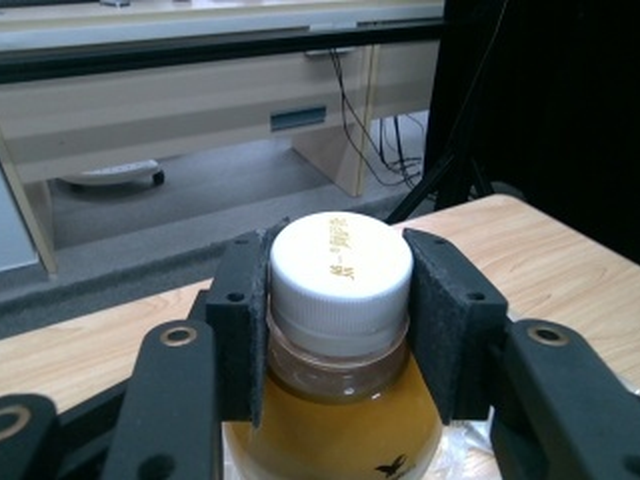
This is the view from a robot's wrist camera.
<question>Can you tell if the white cap seen at (341,263) is closer to the camera than the spot at (287,123)?</question>
<answer>yes</answer>
<question>I want to know how far the spot at (23,213) is from the camera. Use inches.</question>
<answer>47.8in</answer>
<question>Say whether the spot at (145,369) sits closer to the lens than the spot at (73,113) does.</question>
<answer>yes</answer>
<question>Which has the larger distance to the camera, the spot at (281,191) or the spot at (469,339)?</question>
<answer>the spot at (281,191)</answer>
<question>please estimate depth for the spot at (483,377)
Use inches.</question>
<answer>3.1in</answer>
<question>The spot at (469,339) is how far from the white cap seen at (341,263) in inches?</question>
<answer>1.1in</answer>
